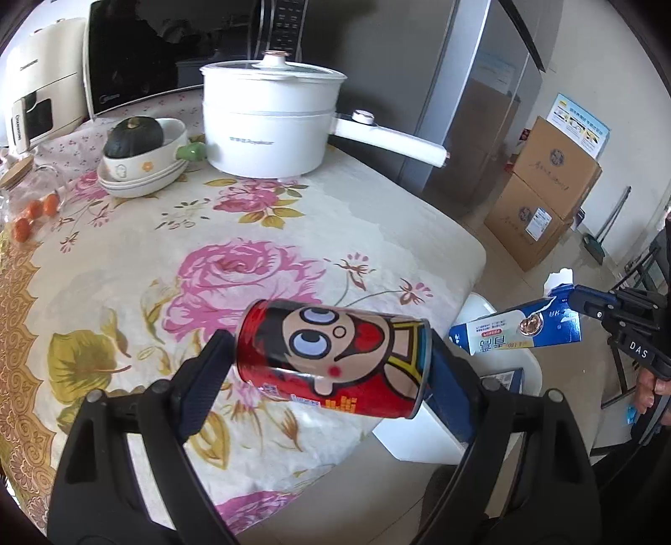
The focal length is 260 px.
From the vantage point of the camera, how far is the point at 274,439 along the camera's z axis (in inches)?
6.47

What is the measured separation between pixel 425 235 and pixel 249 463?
1.181ft

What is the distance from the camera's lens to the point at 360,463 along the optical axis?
386mm

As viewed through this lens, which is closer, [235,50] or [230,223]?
[230,223]

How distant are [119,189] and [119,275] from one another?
5.72 inches

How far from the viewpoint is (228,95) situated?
275mm

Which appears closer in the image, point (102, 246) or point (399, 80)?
point (102, 246)

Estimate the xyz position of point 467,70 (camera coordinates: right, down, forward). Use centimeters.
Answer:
(27.4, -37.1, 33.2)

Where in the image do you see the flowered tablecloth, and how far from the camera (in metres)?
(251, 234), 0.306 metres

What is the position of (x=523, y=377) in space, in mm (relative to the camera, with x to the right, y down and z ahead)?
(337, 192, 309)

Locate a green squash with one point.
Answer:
[134, 136]

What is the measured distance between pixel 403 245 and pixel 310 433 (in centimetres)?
26.1

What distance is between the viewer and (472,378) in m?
0.073

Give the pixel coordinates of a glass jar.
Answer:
(29, 188)

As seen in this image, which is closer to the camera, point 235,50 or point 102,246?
point 102,246

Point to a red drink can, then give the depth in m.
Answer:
(335, 361), 0.097 m

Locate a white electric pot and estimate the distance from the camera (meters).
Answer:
[269, 122], 0.303 meters

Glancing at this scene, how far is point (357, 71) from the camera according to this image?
0.530m

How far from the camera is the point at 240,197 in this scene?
0.353 metres

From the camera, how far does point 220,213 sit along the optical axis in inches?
12.70

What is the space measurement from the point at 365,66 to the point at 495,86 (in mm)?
334

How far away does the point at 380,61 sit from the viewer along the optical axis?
1.529ft
